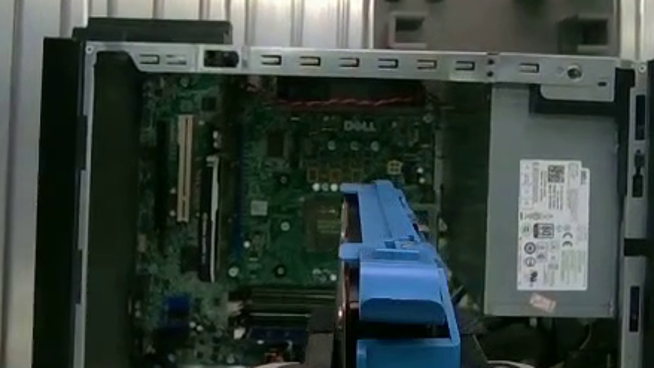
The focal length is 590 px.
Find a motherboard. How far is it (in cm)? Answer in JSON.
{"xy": [249, 160], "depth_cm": 49.1}
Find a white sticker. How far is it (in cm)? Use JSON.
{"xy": [553, 186], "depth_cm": 35.3}
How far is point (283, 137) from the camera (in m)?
0.492
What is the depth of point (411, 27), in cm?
49.6
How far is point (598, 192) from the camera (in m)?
0.353
